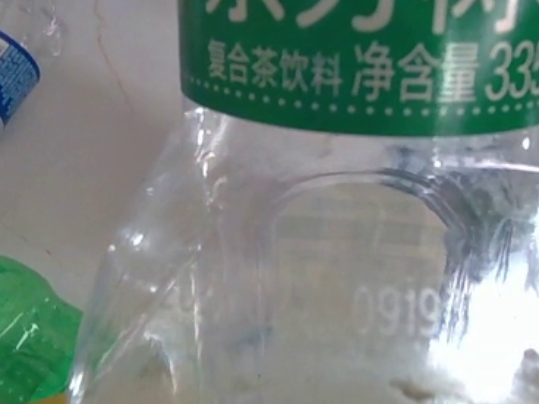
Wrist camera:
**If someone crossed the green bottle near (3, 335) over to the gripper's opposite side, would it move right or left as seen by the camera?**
Right.

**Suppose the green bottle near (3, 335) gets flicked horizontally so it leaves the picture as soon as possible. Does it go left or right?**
Left.

